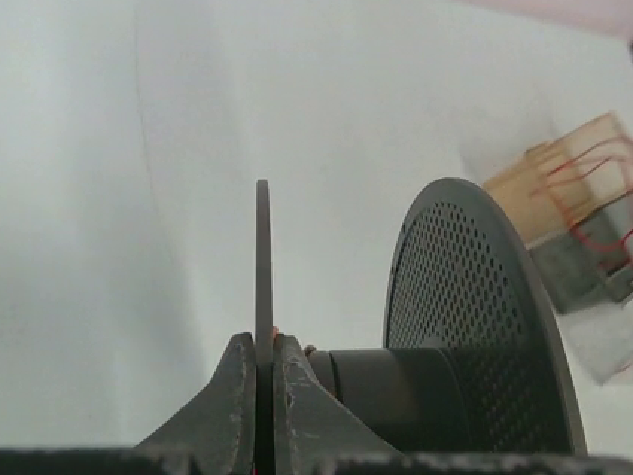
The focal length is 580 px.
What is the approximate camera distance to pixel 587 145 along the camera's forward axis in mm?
654

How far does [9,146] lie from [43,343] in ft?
0.470

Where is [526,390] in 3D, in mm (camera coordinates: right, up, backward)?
(50, -37, -140)

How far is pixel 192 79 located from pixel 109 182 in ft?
0.409

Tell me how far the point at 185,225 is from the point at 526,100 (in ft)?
1.480

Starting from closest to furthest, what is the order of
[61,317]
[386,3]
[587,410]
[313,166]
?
[61,317]
[313,166]
[587,410]
[386,3]

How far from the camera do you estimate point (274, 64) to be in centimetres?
54.3

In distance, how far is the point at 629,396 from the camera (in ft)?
1.960

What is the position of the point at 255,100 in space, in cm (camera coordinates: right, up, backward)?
(-5.4, 11.9, -51.7)

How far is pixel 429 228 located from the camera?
8.35 inches

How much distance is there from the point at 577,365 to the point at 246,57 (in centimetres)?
43.3

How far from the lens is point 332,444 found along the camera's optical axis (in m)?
0.081

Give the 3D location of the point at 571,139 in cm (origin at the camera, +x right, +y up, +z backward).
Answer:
(26.6, 10.2, -63.7)

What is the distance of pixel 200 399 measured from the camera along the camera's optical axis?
0.099 meters

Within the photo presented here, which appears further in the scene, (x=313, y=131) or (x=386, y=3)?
(x=386, y=3)

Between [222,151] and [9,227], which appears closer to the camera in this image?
[9,227]

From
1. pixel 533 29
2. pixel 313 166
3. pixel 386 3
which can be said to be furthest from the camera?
pixel 533 29

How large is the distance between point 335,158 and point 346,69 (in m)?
0.105

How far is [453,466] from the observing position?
0.112ft

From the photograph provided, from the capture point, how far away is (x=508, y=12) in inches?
29.40

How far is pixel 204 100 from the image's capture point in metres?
0.492

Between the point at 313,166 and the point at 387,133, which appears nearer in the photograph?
the point at 313,166

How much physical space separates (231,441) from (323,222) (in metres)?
0.424
